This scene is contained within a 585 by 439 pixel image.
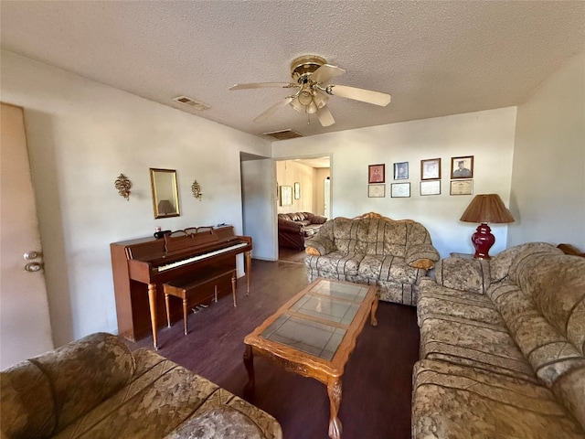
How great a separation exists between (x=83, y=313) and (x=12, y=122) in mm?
1624

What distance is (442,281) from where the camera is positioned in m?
2.24

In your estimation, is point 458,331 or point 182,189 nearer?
point 458,331

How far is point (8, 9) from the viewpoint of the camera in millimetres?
1336

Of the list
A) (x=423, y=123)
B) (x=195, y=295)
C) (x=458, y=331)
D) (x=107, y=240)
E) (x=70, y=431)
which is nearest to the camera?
(x=70, y=431)

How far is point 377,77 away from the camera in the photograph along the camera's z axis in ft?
7.16

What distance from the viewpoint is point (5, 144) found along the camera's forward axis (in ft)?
5.35

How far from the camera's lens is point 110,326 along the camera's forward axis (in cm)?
235

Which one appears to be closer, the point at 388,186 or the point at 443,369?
the point at 443,369

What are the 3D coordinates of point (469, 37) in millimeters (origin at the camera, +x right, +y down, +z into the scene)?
(1220, -1251, 1629)

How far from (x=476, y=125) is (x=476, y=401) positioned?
3467 mm

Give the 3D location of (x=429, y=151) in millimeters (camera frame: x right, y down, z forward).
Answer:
(2034, -1014, 3516)

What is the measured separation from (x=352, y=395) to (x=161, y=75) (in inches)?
117

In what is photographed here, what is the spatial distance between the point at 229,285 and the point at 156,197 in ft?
5.01

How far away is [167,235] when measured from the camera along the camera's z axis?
2.56m

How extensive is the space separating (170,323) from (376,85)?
10.7 ft

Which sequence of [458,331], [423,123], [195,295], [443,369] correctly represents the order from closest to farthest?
[443,369], [458,331], [195,295], [423,123]

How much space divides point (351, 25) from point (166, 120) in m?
2.25

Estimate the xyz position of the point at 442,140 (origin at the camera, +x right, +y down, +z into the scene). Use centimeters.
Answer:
(218, -114, 342)

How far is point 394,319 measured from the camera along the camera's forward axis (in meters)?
2.59

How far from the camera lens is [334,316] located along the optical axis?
6.07 feet

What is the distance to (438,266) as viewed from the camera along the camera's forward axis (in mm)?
2365

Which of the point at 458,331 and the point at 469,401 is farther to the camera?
the point at 458,331
